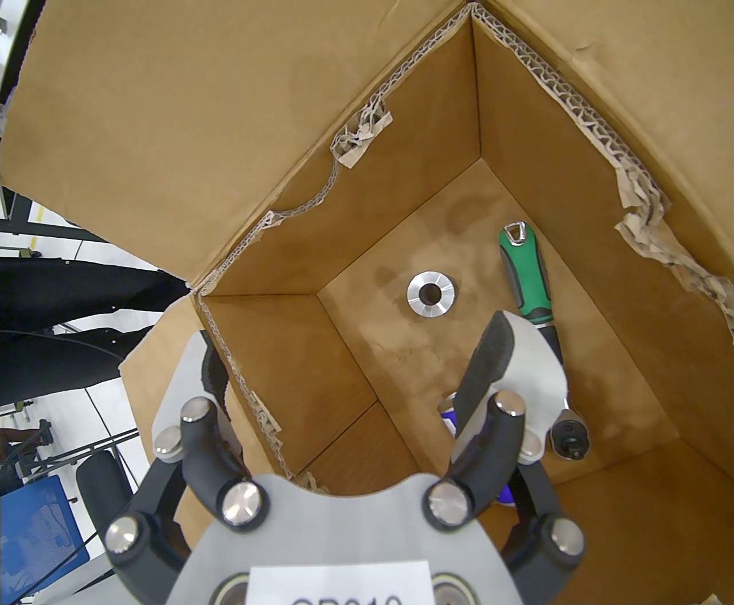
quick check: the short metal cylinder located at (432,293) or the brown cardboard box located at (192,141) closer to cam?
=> the brown cardboard box
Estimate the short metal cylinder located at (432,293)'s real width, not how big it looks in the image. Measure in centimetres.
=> approx. 3.9 cm
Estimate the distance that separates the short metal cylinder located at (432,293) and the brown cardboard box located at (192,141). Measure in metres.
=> approx. 0.192 m
